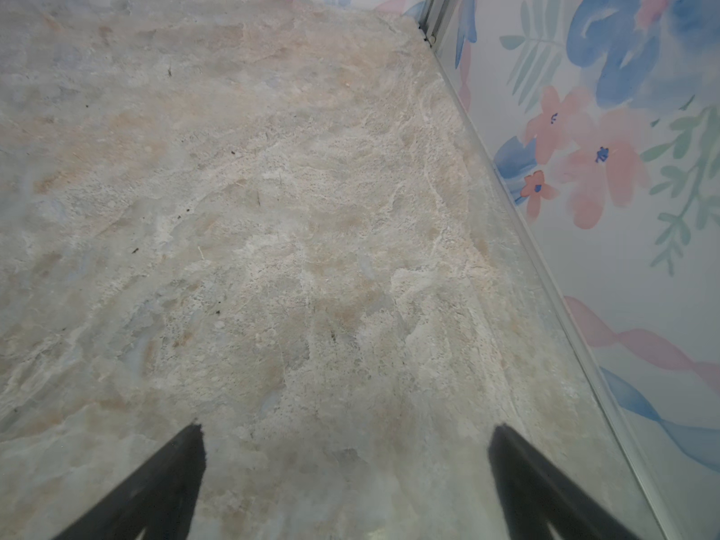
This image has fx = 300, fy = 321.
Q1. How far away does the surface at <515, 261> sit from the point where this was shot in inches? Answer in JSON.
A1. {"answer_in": 10.6}

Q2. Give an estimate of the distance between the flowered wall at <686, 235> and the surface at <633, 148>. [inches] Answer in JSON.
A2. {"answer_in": 2.9}

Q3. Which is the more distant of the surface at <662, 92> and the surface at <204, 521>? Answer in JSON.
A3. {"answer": "surface at <662, 92>"}

